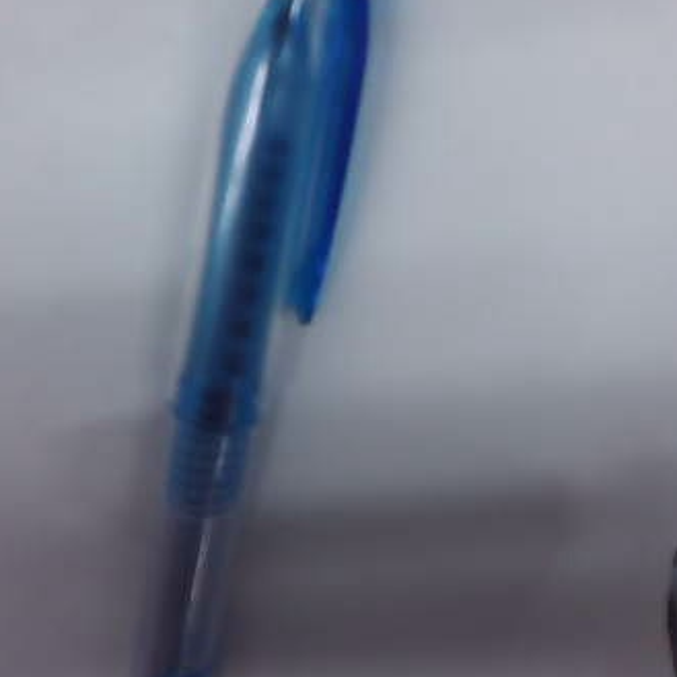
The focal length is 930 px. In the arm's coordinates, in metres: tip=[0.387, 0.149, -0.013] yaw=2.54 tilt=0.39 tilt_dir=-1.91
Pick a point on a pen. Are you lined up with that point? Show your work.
Pen: at (233, 392)
Where the gripper would land: (355, 426)
Error right in the image ≈ -0.014 m
Error up in the image ≈ 0.008 m
Image right, in the arm's axes = (cos(yaw), sin(yaw)) = (cos(2.54), sin(2.54)) = (-0.824, 0.566)
Image up, in the arm's axes = (-sin(yaw), cos(yaw)) = (-0.566, -0.824)
Move = error right × image right + error up × image up = -0.014 × (-0.824, 0.566) + 0.008 × (-0.566, -0.824) = (0.007, -0.015) m
New position = tip + move = (0.387, 0.149) + (0.007, -0.015) = (0.394, 0.134) m
Distance to move = √(0.007² + (-0.015)²) = 0.017 m
Lined up (within 0.02 m)? 0.017 < 0.02, so yes
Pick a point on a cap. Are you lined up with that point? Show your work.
Cap: at (303, 62)
Where the gripper would land: (355, 426)
Error right in the image ≈ -0.004 m
Error up in the image ≈ 0.050 m
Image right, in the arm's axes = (cos(yaw), sin(yaw)) = (cos(2.54), sin(2.54)) = (-0.824, 0.566)
Image up, in the arm's axes = (-sin(yaw), cos(yaw)) = (-0.566, -0.824)
Move = error right × image right + error up × image up = -0.004 × (-0.824, 0.566) + 0.050 × (-0.566, -0.824) = (-0.025, -0.043) m
New position = tip + move = (0.387, 0.149) + (-0.025, -0.043) = (0.362, 0.106) m
Distance to move = √((-0.025)² + (-0.043)²) = 0.050 m
Lined up (within 0.02 m)? 0.050 ≥ 0.02, so no
